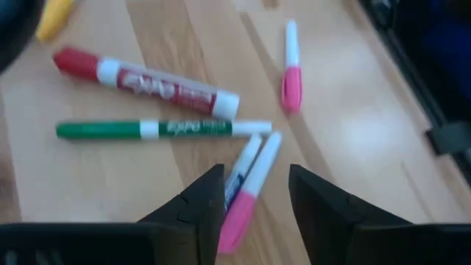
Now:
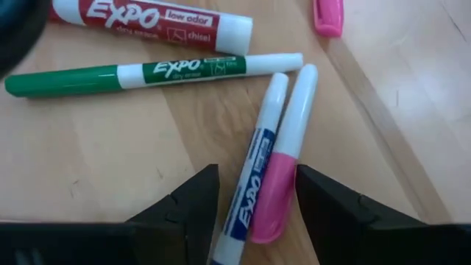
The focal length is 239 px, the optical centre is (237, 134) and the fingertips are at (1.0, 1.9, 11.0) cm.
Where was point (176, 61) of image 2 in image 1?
[182, 121]
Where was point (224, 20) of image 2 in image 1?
[219, 97]
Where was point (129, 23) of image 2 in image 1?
[152, 93]
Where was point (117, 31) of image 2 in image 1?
[141, 96]
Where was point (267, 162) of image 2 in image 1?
[234, 197]
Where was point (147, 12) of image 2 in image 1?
[166, 87]
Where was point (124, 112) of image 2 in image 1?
[140, 155]
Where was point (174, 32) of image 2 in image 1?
[184, 102]
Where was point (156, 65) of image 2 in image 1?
[168, 123]
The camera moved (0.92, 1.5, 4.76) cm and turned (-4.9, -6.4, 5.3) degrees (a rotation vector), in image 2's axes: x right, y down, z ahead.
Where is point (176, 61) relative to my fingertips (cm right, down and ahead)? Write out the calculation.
Same point in image 1: (182, 121)
Lens distortion: small
Corrected for the turn = (182, 121) rotated by (4.9, 6.4, -5.3) degrees = (207, 105)
Parallax in y = 105 - 61 = 44 px
Pixels from centre = 105 - 134 = -29 px
Depth = (focal length × move down - pixels from centre × move ahead) / parallax = (239 × 1.5 - (-29) × 4.76) / 44 = (358.5 - (-138.04)) / 44 = 496.54 / 44 = 11.3 cm
Right of the camera = (x - centre x) × depth / focal length = (176 - 237) × 11.3 / 239 = -2.9 cm
Down from the camera = (y - centre y) × depth / focal length = (61 - 134) × 11.3 / 239 = -3.5 cm
Offset = (right, down, depth) - fingertips = (-2.9, -3.5, 11.3) - (1.0, 1.9, 11.0) = (-3.9, -5.4, 0.3) cm
Between the fingers? no
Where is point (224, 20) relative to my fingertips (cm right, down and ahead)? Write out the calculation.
Same point in image 1: (219, 97)
Lens distortion: small
Corrected for the turn = (219, 97) rotated by (4.9, 6.4, -5.3) degrees = (241, 77)
Parallax in y = 77 - 20 = 57 px
Pixels from centre = 77 - 134 = -57 px
Depth = (focal length × move down - pixels from centre × move ahead) / parallax = (239 × 1.5 - (-57) × 4.76) / 57 = (358.5 - (-271.32)) / 57 = 629.82 / 57 = 11.0 cm
Right of the camera = (x - centre x) × depth / focal length = (224 - 237) × 11.0 / 239 = -0.6 cm
Down from the camera = (y - centre y) × depth / focal length = (20 - 134) × 11.0 / 239 = -5.2 cm
Offset = (right, down, depth) - fingertips = (-0.6, -5.2, 11.0) - (1.0, 1.9, 11.0) = (-1.6, -7.1, 0.0) cm
Between the fingers? no
